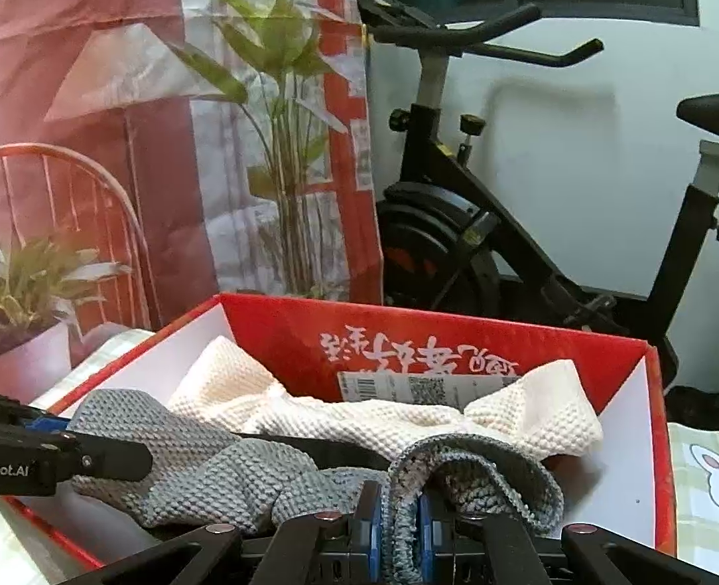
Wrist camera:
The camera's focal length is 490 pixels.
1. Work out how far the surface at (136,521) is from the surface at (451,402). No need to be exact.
Best guess: 20cm.
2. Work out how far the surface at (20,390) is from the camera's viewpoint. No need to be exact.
Somewhere near 54cm.
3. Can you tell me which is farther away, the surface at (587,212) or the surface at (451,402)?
The surface at (587,212) is the farther one.
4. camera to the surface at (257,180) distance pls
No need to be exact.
Roughly 82cm.
